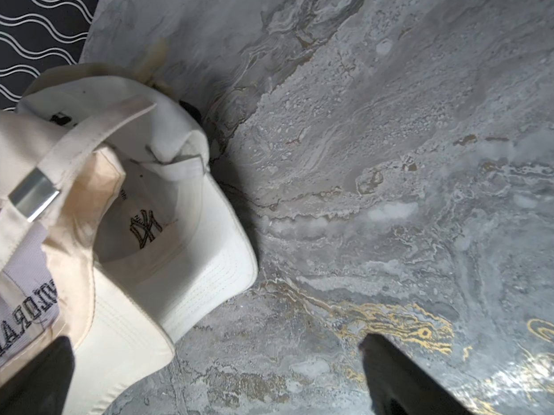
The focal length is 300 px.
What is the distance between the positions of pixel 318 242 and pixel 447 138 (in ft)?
0.398

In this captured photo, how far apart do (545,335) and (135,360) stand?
0.861 ft

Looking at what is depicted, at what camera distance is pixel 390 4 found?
230 mm

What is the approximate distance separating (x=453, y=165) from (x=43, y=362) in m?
0.247

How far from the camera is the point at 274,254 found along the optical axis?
30.5cm

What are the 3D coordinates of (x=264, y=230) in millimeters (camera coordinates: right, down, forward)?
(-16, 20, 308)

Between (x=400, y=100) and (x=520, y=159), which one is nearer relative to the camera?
(x=520, y=159)

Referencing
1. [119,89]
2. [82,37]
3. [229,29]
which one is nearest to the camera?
[119,89]

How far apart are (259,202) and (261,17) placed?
16.9 centimetres

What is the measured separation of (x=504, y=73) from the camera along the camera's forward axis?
209 mm

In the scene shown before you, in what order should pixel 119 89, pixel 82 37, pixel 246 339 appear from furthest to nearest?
pixel 82 37
pixel 246 339
pixel 119 89

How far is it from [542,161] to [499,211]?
3.5cm

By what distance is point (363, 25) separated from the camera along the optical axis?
24.0 cm

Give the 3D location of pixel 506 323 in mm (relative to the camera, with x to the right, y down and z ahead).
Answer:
(143, 68, 228)

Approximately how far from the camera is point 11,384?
0.213ft

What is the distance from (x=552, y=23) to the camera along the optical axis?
19.6 centimetres

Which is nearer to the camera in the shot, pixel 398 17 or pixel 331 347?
pixel 398 17

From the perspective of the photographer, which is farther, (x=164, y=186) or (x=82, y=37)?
(x=82, y=37)

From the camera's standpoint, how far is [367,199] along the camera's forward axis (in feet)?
0.843

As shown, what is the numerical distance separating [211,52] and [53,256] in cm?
25.0

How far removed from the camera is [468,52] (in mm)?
215

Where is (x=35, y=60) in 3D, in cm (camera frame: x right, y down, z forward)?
(-40.4, -23.0, 41.8)

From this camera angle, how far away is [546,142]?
0.206 meters
